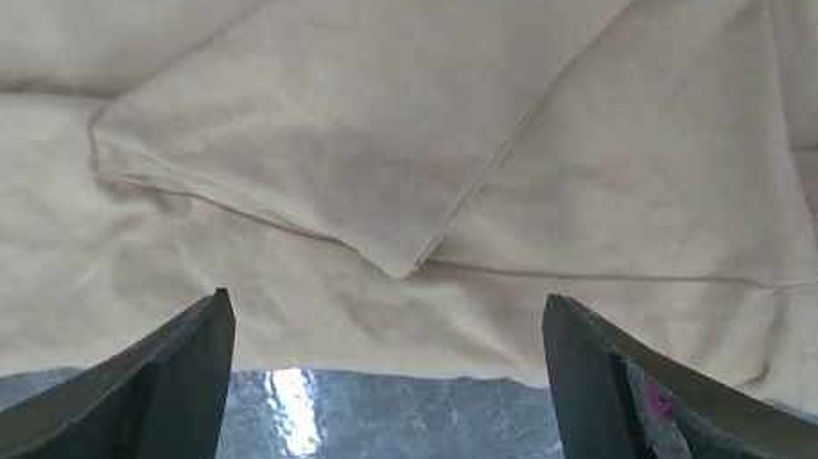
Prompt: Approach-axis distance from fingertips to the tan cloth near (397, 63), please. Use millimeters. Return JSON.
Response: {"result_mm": 85}

